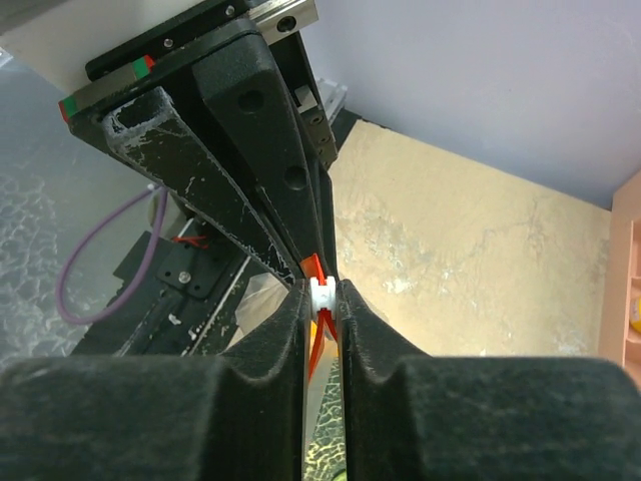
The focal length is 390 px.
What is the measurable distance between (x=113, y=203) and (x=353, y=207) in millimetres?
312

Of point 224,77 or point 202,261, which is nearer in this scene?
point 224,77

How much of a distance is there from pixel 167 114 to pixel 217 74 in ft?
0.057

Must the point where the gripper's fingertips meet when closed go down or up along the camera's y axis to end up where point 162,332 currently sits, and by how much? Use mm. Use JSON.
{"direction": "down", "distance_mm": 80}

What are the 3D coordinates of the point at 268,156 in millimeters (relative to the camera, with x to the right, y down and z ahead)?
(-19, -29, 128)

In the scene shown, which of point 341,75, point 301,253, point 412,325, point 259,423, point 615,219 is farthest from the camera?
point 341,75

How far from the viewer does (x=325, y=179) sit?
194mm

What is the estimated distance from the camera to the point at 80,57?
107mm

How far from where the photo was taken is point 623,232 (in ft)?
1.621

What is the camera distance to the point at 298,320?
4.00 inches

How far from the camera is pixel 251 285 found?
0.472 metres

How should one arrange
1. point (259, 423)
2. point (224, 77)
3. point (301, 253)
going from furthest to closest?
point (301, 253)
point (224, 77)
point (259, 423)

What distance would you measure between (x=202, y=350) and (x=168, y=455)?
1.428 ft

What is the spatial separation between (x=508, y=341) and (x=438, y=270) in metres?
0.113

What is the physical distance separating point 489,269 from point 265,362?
1.548 ft

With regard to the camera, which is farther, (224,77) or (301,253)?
(301,253)

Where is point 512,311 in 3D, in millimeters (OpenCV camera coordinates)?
(221, 78, 468)

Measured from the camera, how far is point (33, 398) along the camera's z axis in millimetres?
32

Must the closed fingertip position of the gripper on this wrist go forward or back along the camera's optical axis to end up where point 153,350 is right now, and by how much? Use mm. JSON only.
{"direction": "forward", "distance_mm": 276}

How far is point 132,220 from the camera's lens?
19.45 inches

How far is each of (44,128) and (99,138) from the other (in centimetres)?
57.4

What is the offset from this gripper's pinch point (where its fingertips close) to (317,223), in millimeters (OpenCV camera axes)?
(-2, -24, 2)

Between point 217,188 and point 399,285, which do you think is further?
point 399,285

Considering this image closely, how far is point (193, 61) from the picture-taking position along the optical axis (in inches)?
4.15

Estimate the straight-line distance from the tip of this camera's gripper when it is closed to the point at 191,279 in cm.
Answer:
34.5

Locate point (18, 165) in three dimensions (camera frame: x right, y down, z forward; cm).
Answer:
(-41.8, -10.8, 52.6)

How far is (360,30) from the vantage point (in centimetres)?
52.8
